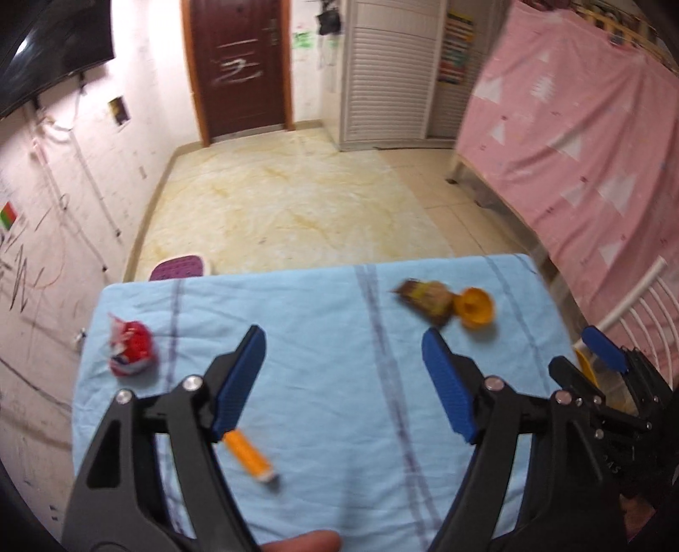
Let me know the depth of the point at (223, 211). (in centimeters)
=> roughly 147.6 cm
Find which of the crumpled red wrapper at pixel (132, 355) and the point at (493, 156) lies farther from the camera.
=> the point at (493, 156)
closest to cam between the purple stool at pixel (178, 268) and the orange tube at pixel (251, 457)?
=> the orange tube
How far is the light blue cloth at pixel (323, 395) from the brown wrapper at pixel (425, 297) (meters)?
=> roughly 0.131 m
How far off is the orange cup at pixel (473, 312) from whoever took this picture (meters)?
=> roughly 0.241 m
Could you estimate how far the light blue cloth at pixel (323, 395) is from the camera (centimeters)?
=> roughly 19.5 cm
